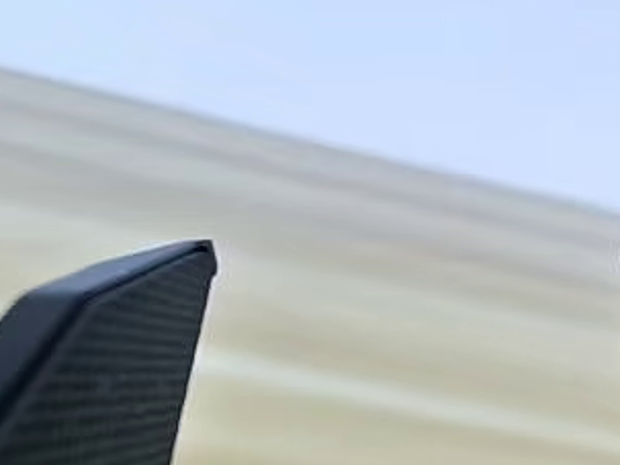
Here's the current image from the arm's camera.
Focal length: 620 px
Prompt: How much distance separates the camera from the spot at column 377, row 216 (millimetres)? Number only.
Response: 487

Prompt: camera-to-spot at column 469, row 429 minus camera-to-spot at column 123, row 322 (millimetres)? Number only.
Response: 199

Prompt: What distance is the spot at column 15, row 361 from the camera at (millimetres)? Number only.
Response: 69

Prompt: Is the spot at column 170, row 173 less than 300 millimetres from the camera?
Response: Nope

